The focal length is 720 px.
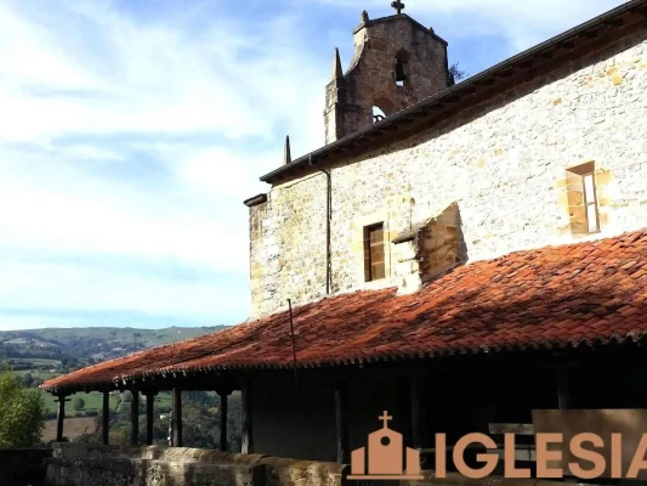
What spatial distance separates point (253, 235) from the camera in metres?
16.9

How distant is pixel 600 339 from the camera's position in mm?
6177

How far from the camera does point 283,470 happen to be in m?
9.13

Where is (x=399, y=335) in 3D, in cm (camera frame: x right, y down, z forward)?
(87, 105, 829)

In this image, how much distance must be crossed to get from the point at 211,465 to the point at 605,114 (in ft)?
23.5

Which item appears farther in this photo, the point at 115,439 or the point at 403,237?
the point at 115,439

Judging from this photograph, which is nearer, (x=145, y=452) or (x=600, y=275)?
(x=600, y=275)

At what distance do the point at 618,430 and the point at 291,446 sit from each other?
7122 mm

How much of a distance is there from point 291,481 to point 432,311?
2749 mm

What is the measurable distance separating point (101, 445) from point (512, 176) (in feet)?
29.5

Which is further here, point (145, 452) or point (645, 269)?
point (145, 452)

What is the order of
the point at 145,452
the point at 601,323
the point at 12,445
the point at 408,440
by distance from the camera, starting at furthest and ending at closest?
the point at 12,445, the point at 145,452, the point at 408,440, the point at 601,323

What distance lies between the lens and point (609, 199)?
9640 millimetres

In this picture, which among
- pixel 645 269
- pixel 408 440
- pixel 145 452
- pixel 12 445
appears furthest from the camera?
pixel 12 445

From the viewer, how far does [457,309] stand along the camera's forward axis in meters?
8.85

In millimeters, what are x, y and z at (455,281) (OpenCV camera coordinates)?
(1926, 558, 10695)

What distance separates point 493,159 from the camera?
11223mm

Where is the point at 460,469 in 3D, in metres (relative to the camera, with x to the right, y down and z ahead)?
(1.42, 2.35, 7.61)

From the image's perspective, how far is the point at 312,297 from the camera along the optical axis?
14524 millimetres

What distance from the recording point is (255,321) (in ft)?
47.9

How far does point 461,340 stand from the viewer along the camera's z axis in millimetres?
7151

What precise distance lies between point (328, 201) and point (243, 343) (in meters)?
4.04

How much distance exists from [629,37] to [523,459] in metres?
5.59
